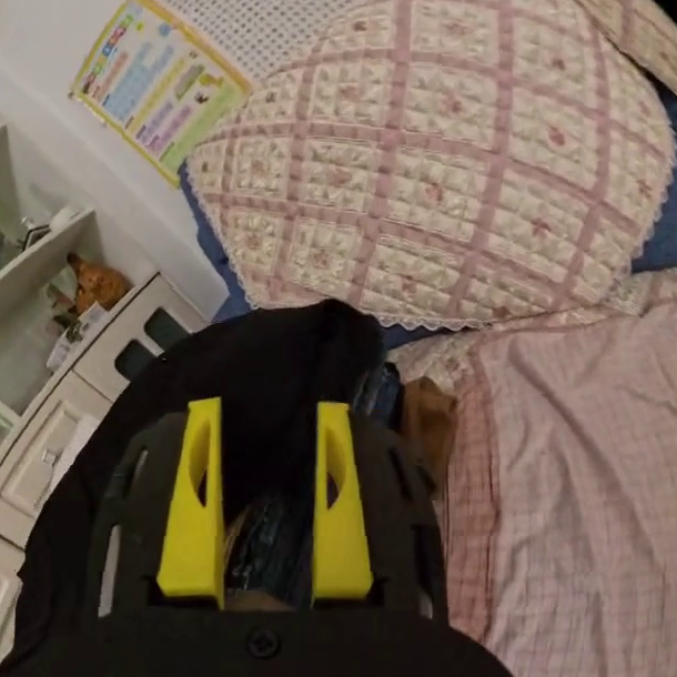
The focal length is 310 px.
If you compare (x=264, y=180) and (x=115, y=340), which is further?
(x=115, y=340)

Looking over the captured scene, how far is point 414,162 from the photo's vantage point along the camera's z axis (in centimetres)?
63.6

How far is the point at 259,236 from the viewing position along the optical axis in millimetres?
843

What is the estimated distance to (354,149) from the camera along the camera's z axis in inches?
26.62

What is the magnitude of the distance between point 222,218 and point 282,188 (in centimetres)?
22.3

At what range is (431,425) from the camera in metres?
0.60

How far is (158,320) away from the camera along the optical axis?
1.27 meters

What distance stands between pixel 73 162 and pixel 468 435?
6.428ft

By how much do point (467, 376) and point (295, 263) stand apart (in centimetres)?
49.7

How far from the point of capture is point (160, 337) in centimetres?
124.8

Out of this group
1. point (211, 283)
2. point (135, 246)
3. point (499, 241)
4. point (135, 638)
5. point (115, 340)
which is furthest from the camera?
point (211, 283)

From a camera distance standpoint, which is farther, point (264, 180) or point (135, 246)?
point (135, 246)

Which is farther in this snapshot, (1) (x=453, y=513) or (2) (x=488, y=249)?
(2) (x=488, y=249)

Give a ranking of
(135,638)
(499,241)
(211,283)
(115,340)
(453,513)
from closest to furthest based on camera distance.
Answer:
(135,638) < (453,513) < (499,241) < (115,340) < (211,283)

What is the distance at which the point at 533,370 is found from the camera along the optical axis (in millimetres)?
577

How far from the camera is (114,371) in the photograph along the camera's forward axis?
0.99 meters

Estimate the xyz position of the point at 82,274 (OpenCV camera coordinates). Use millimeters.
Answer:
(-1219, -384, 1200)

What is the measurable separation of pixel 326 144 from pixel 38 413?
3.708 feet

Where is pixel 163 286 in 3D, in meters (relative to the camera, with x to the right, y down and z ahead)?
(-0.816, -0.279, 1.347)

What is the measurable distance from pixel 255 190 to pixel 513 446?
0.84 meters

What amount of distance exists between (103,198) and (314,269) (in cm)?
129.3

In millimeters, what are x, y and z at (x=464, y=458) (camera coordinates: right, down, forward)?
(235, 202, 521)

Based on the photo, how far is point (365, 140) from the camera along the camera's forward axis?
659mm
